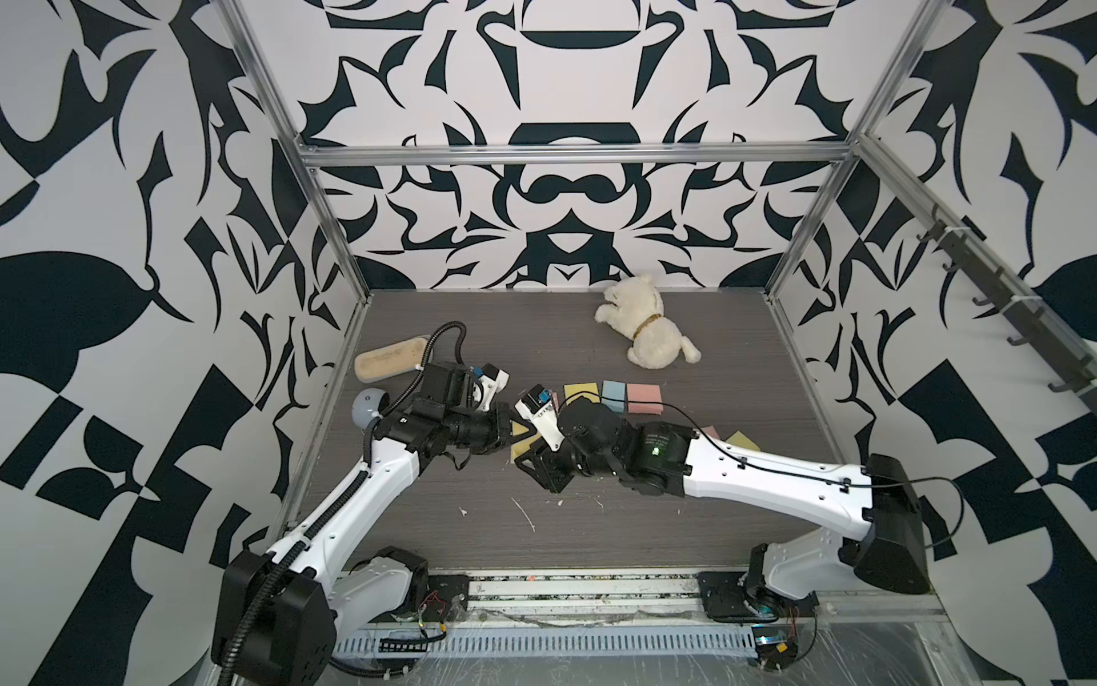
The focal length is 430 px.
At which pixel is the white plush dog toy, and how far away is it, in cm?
(634, 307), 105.4 cm
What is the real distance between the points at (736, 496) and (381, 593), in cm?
46.8
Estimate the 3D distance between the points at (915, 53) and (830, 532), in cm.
87.0
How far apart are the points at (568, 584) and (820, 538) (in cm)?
42.9
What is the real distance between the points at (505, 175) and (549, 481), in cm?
69.9
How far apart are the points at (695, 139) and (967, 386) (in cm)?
66.3
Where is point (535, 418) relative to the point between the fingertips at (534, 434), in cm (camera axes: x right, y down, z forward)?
0.6, -5.4, -13.3
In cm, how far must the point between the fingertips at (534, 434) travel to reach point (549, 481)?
16.0
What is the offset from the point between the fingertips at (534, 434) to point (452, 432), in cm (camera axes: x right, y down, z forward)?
-12.0, -2.8, -10.6
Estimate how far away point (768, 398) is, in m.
1.01
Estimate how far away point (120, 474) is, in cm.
56.0
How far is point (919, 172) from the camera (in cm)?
79.0
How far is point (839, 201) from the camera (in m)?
1.00
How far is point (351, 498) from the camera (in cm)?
47.4
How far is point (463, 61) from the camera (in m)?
0.81
